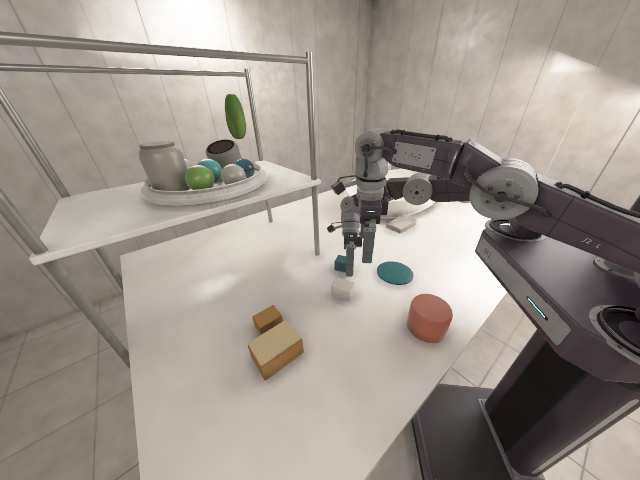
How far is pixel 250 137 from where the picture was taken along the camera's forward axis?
229.8 cm

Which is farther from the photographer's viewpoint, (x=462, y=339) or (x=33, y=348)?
(x=33, y=348)

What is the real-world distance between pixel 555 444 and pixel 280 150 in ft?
8.944

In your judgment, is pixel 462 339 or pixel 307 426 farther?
pixel 462 339

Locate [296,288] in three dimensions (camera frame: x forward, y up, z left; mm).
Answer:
(923, -195, 94)

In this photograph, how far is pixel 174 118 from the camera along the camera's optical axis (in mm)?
1867

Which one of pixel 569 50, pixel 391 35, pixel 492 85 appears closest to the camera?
pixel 569 50

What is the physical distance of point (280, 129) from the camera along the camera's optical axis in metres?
2.459

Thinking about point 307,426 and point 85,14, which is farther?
point 85,14

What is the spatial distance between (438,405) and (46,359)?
252.9 centimetres

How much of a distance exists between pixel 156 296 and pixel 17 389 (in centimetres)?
153.6

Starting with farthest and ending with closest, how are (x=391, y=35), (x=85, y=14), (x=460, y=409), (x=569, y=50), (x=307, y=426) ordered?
1. (x=391, y=35)
2. (x=569, y=50)
3. (x=85, y=14)
4. (x=460, y=409)
5. (x=307, y=426)

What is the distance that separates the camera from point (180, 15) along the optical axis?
1660 mm

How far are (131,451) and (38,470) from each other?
41.6cm

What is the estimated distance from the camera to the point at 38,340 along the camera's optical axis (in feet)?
5.713

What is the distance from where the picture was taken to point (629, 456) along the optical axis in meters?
1.095

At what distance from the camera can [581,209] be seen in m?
0.336

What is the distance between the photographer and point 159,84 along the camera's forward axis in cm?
173.3

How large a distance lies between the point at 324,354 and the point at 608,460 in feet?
5.165

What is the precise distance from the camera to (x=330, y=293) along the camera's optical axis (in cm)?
89.4

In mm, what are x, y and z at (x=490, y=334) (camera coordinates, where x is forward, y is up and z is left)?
(1670, -687, -1239)

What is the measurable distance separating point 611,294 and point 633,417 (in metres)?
1.567

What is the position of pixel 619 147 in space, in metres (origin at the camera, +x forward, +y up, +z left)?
(1.604, 0.646, -2.091)
